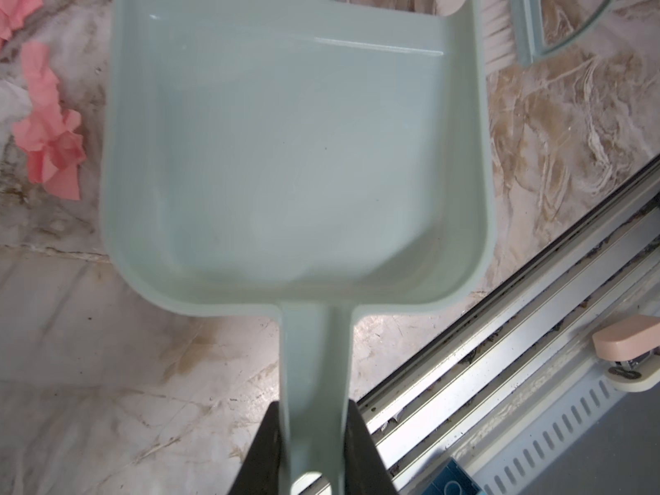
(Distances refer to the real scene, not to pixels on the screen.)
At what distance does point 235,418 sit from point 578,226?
31.9cm

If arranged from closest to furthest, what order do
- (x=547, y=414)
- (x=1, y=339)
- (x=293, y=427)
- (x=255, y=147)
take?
(x=293, y=427), (x=255, y=147), (x=1, y=339), (x=547, y=414)

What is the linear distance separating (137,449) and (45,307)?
108 millimetres

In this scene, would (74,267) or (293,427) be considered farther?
(74,267)

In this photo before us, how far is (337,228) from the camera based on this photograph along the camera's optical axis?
0.108m

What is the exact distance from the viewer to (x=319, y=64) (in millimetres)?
110

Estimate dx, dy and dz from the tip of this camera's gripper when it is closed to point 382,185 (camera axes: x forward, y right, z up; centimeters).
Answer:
(2.1, 2.8, 7.8)

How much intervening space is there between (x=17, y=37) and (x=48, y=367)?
20.2 centimetres

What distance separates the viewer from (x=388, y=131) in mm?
114

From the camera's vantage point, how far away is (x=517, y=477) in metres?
0.235

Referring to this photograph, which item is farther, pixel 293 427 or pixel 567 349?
pixel 567 349

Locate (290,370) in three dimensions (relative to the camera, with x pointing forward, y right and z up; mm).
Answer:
(79, -12, -34)

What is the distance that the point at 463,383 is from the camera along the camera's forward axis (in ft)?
0.756

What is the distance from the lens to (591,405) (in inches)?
9.98

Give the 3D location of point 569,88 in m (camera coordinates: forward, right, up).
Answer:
(0.261, 0.203, 0.126)

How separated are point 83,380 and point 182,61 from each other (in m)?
0.197

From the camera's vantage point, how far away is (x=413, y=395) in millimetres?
220

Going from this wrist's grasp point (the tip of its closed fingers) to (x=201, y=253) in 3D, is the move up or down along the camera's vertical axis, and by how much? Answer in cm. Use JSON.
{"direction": "up", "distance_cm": 5.3}

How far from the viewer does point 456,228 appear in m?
0.106

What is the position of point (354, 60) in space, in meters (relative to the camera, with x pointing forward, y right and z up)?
(0.113, 0.009, 0.068)

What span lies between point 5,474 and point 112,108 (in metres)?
0.243

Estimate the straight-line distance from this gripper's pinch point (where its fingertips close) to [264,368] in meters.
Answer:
0.115

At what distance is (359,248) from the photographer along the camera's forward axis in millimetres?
109

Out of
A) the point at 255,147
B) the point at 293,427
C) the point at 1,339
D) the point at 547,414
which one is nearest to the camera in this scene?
the point at 293,427

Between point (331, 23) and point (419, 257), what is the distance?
91 millimetres

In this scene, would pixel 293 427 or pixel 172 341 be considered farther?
pixel 172 341

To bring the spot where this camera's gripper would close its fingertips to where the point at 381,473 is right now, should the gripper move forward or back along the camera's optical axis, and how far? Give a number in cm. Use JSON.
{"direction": "back", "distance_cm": 2.8}
